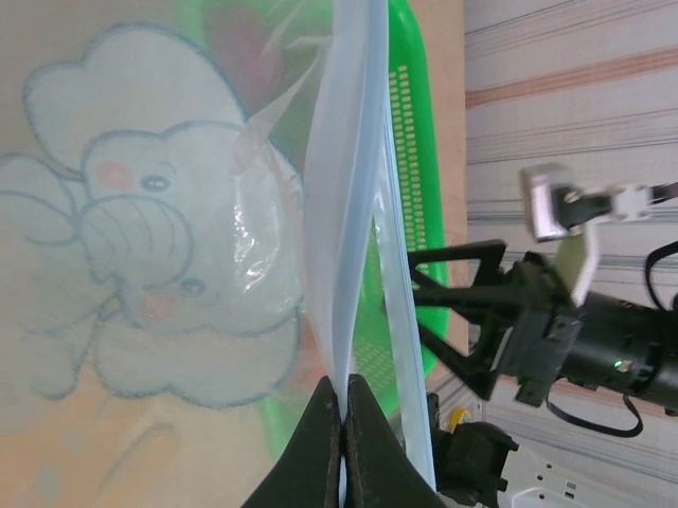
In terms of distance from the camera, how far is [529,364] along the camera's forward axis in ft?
0.730

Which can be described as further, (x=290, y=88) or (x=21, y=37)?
(x=290, y=88)

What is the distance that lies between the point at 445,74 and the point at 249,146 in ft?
1.456

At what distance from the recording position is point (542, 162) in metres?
0.704

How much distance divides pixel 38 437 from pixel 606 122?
787mm

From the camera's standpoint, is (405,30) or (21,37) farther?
(405,30)

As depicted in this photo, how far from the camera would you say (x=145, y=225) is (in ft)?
0.942

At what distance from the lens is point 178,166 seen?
0.300 meters

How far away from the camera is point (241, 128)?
1.061ft

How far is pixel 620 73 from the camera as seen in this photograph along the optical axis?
620 mm

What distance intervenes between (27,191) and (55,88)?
0.217 feet

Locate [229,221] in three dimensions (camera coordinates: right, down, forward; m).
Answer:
(-0.082, -0.023, 0.323)

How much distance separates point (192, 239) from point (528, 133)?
632 mm

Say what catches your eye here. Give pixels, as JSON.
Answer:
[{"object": "zipper", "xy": [340, 232]}]

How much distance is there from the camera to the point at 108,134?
0.891 feet

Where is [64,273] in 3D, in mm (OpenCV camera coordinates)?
(-171, 14, 258)

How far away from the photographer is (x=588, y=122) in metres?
0.654

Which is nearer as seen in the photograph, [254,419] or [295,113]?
[295,113]
